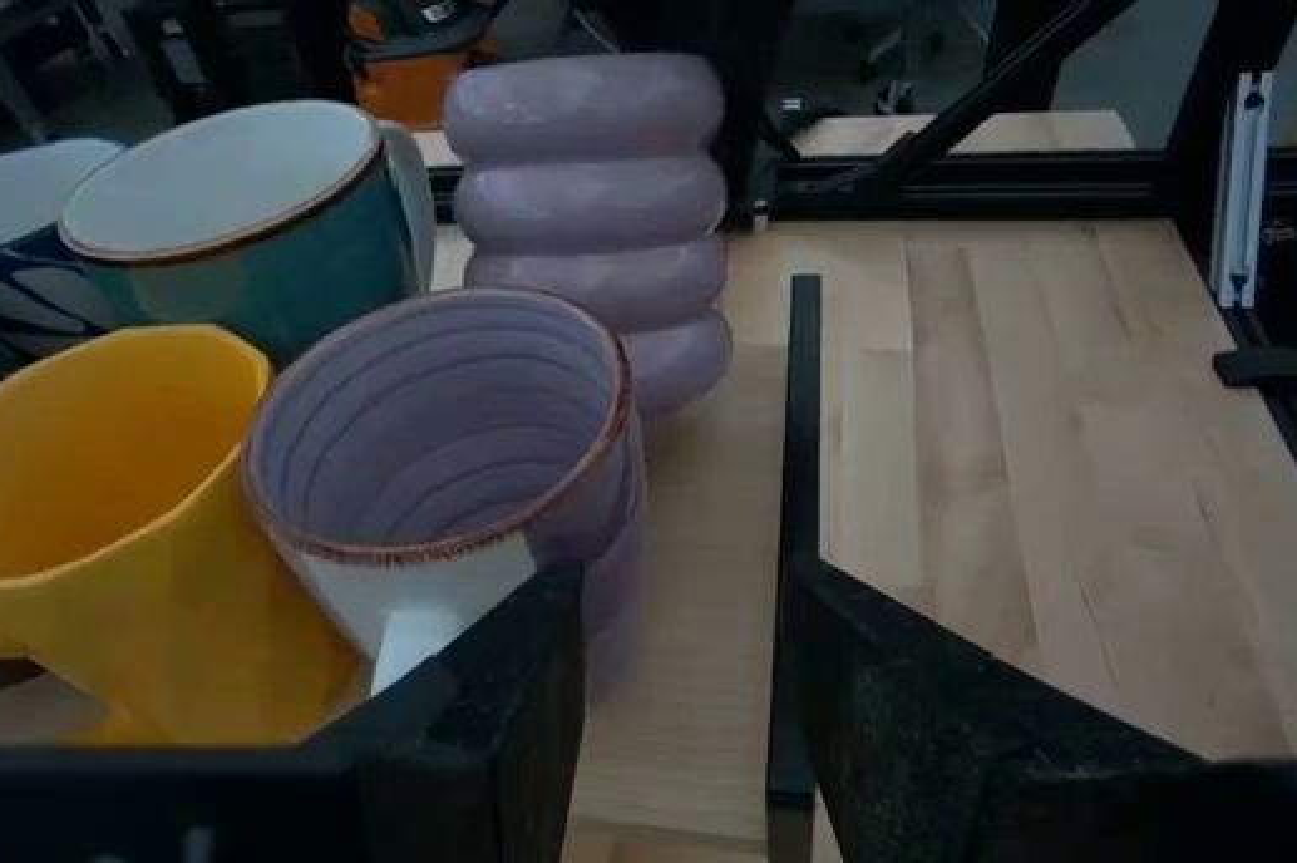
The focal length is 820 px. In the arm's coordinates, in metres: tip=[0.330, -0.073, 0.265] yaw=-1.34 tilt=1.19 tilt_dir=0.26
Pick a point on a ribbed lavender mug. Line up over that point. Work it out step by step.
Ribbed lavender mug: at (588, 201)
Spot straight below the gripper: below the picture
Gap right in the picture ≈ -0.020 m
Gap up in the picture ≈ 0.145 m
Picture right, in the arm's axes = (cos(yaw), sin(yaw)) = (cos(-1.34), sin(-1.34)) = (0.229, -0.973)
Picture up, in the arm's axes = (-sin(yaw), cos(yaw)) = (0.973, 0.229)
Move = gap right × picture right + gap up × picture up = -0.020 × (0.229, -0.973) + 0.145 × (0.973, 0.229) = (0.137, 0.053) m
Target = tip + move = (0.330, -0.073) + (0.137, 0.053) = (0.467, -0.020) m
Length of the move = √(0.137² + 0.053²) = 0.147 m
Lined up before the move (within 0.02 m)? 0.147 ≥ 0.02, so no
